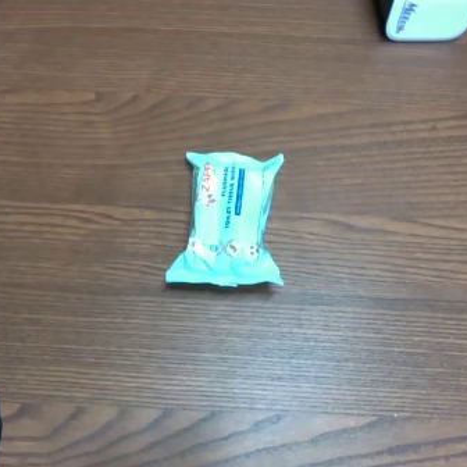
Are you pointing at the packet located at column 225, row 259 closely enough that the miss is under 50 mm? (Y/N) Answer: N
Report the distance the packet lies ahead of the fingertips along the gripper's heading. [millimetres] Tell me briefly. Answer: Estimated 232 mm.
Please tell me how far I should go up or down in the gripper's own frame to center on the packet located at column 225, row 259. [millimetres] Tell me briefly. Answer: Shift 83 mm down.
